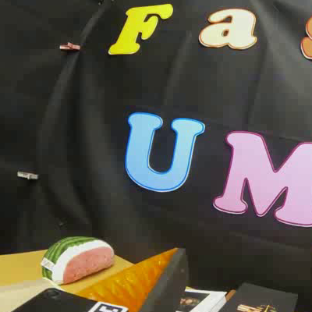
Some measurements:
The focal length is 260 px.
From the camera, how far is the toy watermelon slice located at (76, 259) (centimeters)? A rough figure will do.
69 cm

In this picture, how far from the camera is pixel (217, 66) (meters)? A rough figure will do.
0.88 m

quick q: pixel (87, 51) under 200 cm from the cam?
yes

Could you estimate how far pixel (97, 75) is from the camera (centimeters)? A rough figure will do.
118 cm

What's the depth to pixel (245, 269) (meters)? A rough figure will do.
0.77 m

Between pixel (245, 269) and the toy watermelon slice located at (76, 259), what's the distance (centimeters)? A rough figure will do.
56 cm

